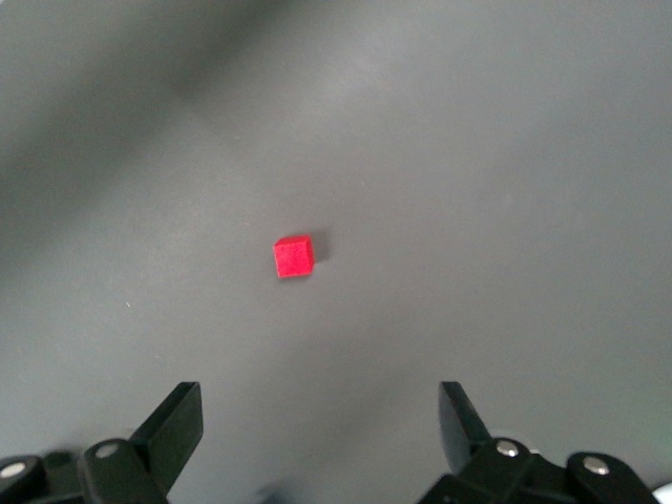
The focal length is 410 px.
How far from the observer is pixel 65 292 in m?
0.473

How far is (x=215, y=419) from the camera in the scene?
1.645 feet

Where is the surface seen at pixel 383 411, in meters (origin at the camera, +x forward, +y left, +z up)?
(0.500, -0.056, -0.194)

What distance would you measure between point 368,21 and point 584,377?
19.09 inches

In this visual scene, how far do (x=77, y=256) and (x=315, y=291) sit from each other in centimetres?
27.9

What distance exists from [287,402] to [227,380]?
7.8 cm

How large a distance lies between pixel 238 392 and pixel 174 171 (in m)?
0.271

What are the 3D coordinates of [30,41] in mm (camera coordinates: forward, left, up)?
(427, 326, 225)

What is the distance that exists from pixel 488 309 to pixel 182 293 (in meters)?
0.361

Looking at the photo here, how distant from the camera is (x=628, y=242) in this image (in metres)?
0.466

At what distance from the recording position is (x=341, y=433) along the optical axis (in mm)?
505

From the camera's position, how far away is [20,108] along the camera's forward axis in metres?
0.438

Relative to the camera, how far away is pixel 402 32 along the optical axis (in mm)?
427

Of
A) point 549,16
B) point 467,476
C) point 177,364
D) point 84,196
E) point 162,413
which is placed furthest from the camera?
point 177,364

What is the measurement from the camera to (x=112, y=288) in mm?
473

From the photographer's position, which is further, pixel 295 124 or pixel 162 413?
pixel 295 124

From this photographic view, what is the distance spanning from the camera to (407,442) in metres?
0.508

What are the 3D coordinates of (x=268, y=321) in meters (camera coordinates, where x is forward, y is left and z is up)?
(0.480, 0.083, -0.081)

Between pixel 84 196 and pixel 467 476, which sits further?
pixel 84 196

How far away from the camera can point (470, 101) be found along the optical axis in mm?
439

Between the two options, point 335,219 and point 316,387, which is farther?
point 316,387

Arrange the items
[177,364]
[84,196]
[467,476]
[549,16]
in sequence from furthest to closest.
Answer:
[177,364] → [84,196] → [549,16] → [467,476]

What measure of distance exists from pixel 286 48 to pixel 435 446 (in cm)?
50.1
